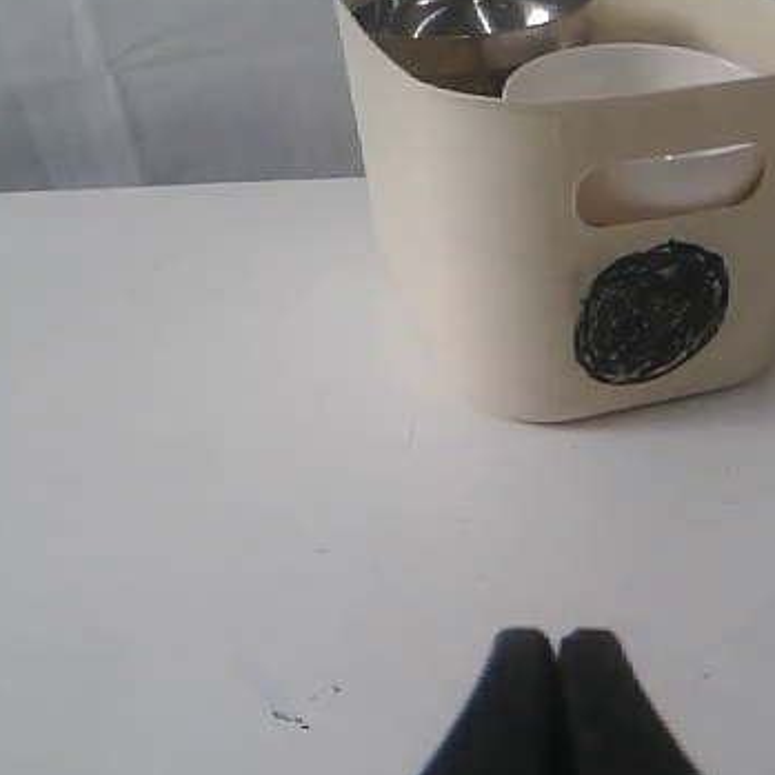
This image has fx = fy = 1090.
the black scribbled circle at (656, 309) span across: 6.6 centimeters.
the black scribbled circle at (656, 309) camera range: 43.9 centimeters.
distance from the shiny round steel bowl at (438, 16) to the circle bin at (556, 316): 20.2 centimeters.
